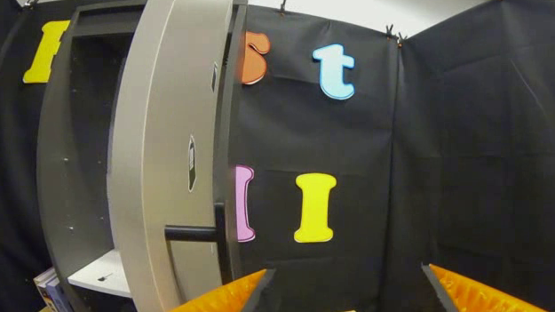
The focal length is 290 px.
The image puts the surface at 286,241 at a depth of 1.109m.
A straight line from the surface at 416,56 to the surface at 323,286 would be 1.242m long.
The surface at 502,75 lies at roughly 0.650m from the camera.
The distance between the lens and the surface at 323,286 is 1.130m.
